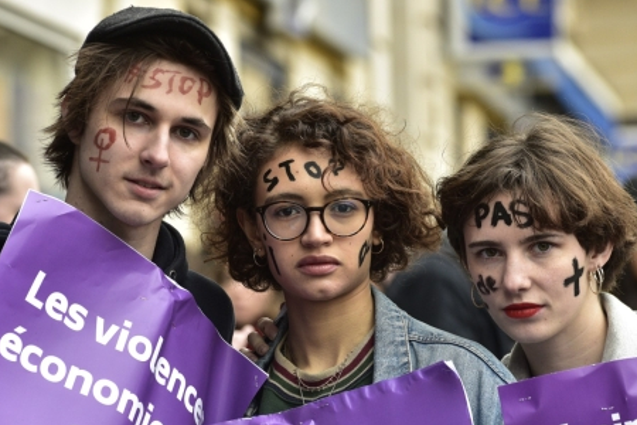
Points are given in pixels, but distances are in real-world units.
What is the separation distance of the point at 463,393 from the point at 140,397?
682mm

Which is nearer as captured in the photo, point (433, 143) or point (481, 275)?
point (481, 275)

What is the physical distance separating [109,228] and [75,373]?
0.46 m

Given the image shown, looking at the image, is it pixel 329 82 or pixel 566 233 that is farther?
pixel 329 82

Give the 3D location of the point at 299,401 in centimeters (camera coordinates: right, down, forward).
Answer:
(-5, 45, 307)

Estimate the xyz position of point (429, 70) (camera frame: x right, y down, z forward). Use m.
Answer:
(1.50, -1.92, 17.54)

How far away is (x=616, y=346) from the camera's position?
3219 mm

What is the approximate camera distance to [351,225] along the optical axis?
3126mm

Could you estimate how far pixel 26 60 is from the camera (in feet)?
27.9

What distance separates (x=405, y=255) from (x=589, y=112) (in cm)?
1907

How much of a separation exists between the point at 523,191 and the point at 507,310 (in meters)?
0.30

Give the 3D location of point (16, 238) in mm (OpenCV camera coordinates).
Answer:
(-624, 54, 2694)

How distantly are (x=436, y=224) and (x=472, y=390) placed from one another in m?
0.70

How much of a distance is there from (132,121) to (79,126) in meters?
0.15

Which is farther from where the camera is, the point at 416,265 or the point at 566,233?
the point at 416,265

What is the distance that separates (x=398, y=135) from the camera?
3.42 meters

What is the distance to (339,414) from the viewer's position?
2781 mm

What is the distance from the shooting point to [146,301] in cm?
283

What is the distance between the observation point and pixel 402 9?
17010mm

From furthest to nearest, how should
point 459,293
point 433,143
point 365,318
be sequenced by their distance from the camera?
point 433,143, point 459,293, point 365,318

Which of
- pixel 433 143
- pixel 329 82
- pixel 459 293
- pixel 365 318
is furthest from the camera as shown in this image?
pixel 433 143

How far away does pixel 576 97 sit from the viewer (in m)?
21.2

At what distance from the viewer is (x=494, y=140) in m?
3.40
